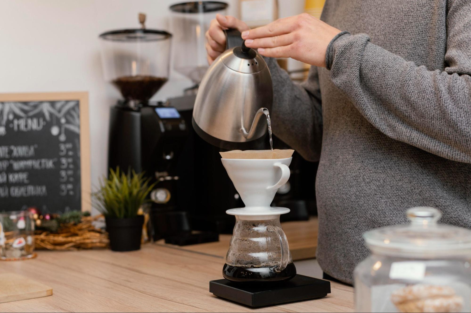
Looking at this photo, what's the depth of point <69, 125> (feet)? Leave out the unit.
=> 6.5
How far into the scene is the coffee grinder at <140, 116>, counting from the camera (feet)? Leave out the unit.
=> 6.2
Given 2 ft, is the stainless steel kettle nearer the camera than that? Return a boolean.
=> false
